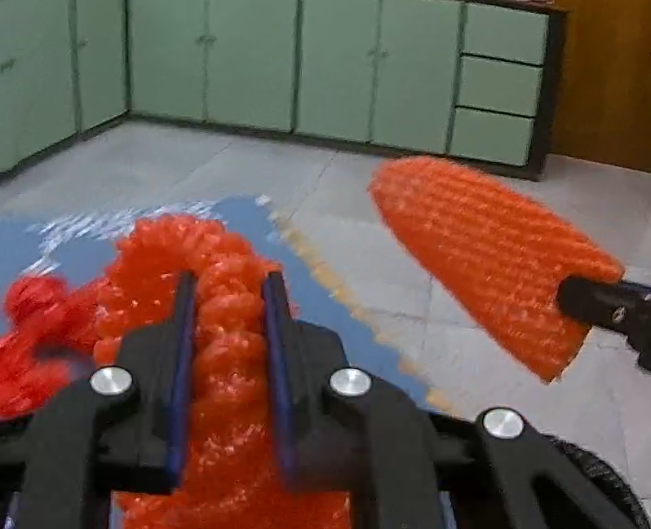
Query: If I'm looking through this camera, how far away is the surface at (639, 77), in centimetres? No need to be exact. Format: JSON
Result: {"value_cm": 230}
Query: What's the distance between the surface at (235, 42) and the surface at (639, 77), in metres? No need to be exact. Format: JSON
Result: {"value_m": 2.26}
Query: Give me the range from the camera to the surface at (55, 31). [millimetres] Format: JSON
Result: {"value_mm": 1746}
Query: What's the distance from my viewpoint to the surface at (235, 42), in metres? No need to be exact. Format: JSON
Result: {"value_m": 2.18}
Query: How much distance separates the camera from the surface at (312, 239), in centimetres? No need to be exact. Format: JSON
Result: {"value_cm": 158}
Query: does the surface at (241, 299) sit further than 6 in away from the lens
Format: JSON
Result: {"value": false}
